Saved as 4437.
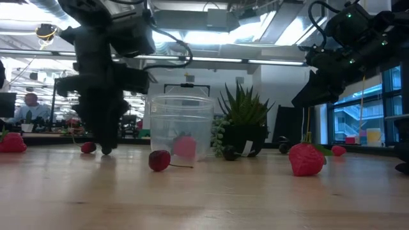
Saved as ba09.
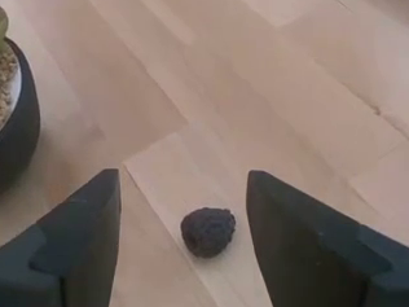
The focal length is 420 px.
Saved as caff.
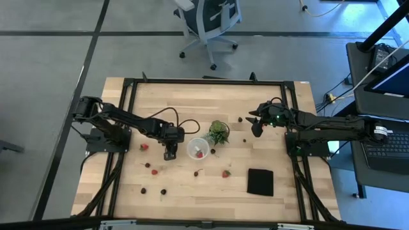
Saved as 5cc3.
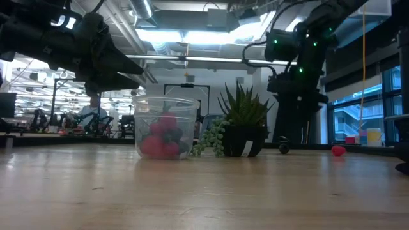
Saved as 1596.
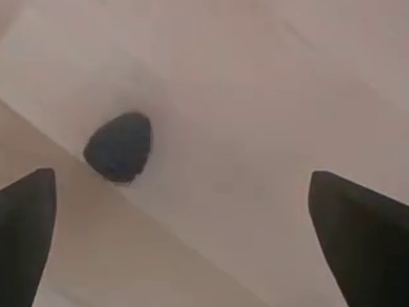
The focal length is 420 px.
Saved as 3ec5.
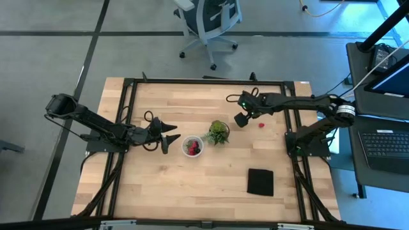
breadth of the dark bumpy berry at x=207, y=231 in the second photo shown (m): 0.025
